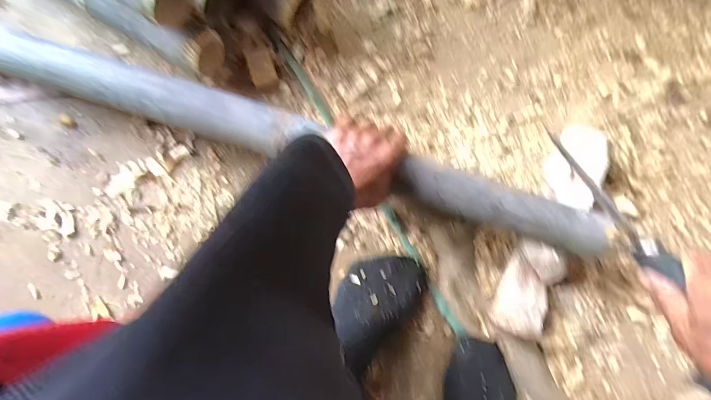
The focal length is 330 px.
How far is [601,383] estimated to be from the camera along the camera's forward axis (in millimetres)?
496

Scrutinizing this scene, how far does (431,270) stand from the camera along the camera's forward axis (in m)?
0.505

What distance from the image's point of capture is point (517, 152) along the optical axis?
1.688 feet

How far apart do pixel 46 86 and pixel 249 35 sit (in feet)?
0.954

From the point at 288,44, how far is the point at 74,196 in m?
0.391

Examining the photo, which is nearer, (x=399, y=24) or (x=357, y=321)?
(x=357, y=321)

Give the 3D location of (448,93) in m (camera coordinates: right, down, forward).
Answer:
(0.144, -0.165, 0.515)

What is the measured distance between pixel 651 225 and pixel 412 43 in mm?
456

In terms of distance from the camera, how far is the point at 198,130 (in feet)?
1.427

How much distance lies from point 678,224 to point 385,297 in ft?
1.506

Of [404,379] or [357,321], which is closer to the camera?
[357,321]

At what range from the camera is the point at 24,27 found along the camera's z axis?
494 millimetres

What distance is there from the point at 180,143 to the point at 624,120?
2.218ft

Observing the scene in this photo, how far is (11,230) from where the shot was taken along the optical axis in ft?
1.615

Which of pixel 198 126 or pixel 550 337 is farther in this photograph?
pixel 550 337

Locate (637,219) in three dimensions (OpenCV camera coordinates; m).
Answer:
(0.422, 0.029, 0.499)

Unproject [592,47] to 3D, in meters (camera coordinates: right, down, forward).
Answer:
(0.367, -0.236, 0.516)

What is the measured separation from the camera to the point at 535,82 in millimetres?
516

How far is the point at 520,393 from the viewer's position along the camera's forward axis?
1.634 ft

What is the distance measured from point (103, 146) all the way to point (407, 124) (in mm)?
460

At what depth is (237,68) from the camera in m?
0.514
